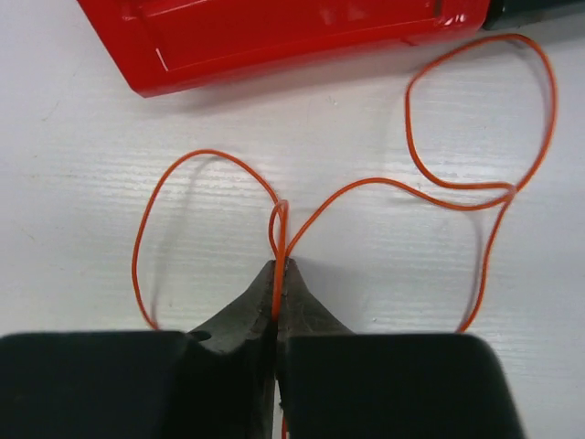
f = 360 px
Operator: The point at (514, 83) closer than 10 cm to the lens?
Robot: no
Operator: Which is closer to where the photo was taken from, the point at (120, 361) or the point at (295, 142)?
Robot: the point at (120, 361)
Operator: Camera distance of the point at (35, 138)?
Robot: around 15.9 cm
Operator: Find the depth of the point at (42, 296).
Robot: around 16.3 cm
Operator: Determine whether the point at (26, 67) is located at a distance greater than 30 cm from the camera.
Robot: no
